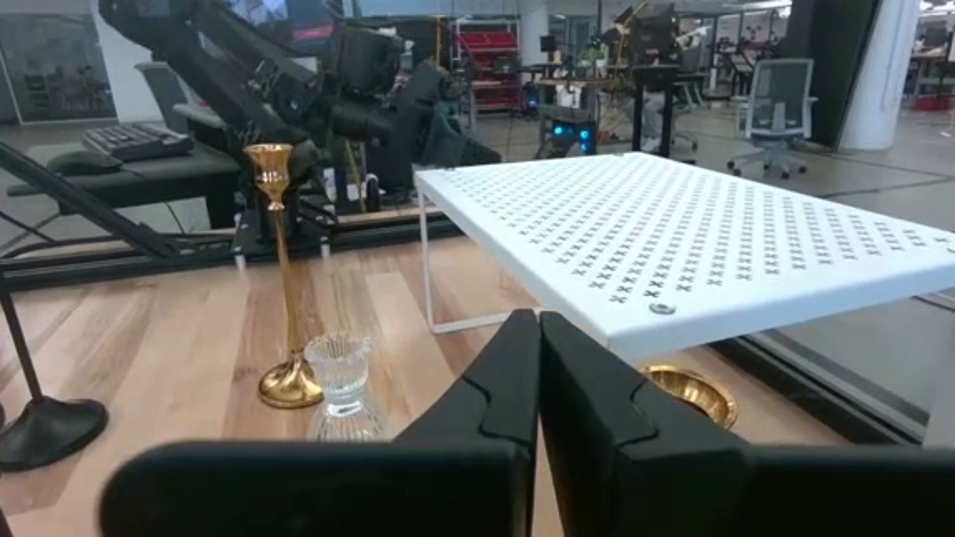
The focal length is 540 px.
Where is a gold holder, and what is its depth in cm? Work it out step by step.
Pixel: (288, 388)
Edges: (276, 145), (291, 408)
Span in pixels = sqrt((291 - 276)**2 + (408 - 145)**2) = 263 px
Real span ~ 19.3 cm
Distance from the camera = focal length * real span / span in pixels = 540 * 19.3 / 263 = 39.6 cm
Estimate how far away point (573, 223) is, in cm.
31.6
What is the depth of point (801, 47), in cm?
499.6
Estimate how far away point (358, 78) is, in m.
0.627
